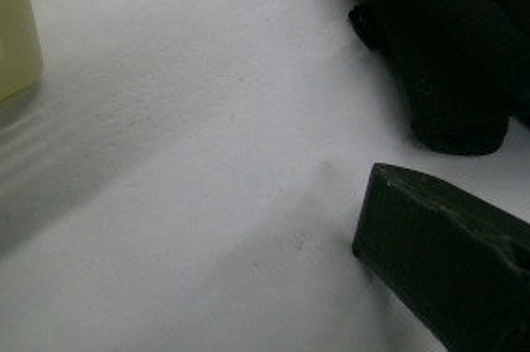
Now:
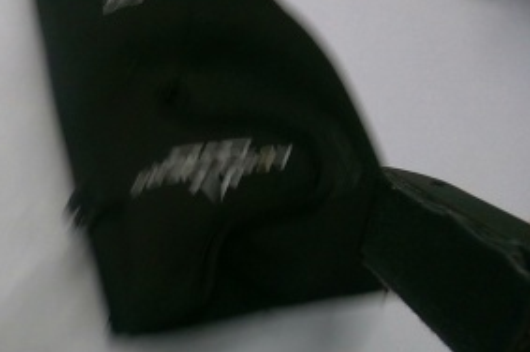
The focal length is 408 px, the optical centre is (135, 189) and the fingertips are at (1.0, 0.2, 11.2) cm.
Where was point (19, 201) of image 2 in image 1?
out of view
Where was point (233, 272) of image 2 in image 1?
out of view
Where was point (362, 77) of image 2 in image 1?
out of view
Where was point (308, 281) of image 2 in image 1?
out of view
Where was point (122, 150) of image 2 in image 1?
out of view
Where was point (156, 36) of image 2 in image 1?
out of view
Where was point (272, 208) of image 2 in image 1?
out of view
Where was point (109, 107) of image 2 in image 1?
out of view
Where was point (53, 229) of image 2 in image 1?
[321, 26]
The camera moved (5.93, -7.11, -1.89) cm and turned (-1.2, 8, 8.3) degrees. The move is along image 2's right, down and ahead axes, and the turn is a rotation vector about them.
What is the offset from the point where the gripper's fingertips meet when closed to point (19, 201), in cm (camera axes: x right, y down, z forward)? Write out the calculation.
Same point in image 1: out of view, so can't triangulate
Depth by eye ~ 15.0 cm
Right of the camera = (x - centre x) * depth / focal length = (19 - 135) * 15.0 / 408 = -4.3 cm
Down from the camera = (y - centre y) * depth / focal length = (201 - 189) * 15.0 / 408 = 0.4 cm
Offset = (right, down, depth) - fingertips = (-4.3, 0.4, 15.0) - (1.0, 0.2, 11.2) = (-5.3, 0.2, 3.8) cm
Between the fingers? no
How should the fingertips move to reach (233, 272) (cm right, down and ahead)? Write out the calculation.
Same point in image 1: out of view, so can't triangulate
Depth by eye ~ 12.8 cm
Right of the camera = (x - centre x) * depth / focal length = (233 - 135) * 12.8 / 408 = 3.1 cm
Down from the camera = (y - centre y) * depth / focal length = (272 - 189) * 12.8 / 408 = 2.6 cm
Offset = (right, down, depth) - fingertips = (3.1, 2.6, 12.8) - (1.0, 0.2, 11.2) = (2.1, 2.4, 1.6) cm
Between the fingers? no
